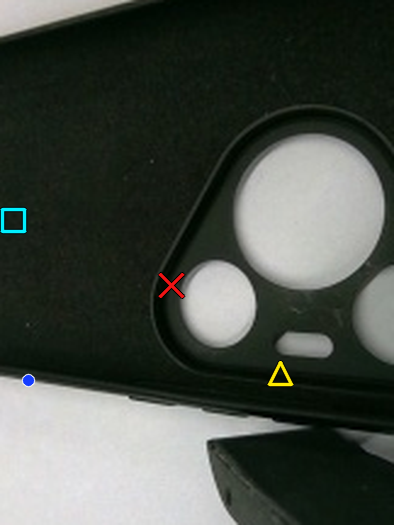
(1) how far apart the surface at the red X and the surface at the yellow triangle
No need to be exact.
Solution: 3 cm.
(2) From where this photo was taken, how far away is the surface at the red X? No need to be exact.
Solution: 11 cm.
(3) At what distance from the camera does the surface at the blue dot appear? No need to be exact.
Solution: 13 cm.
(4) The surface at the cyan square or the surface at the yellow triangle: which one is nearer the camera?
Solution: The surface at the yellow triangle.
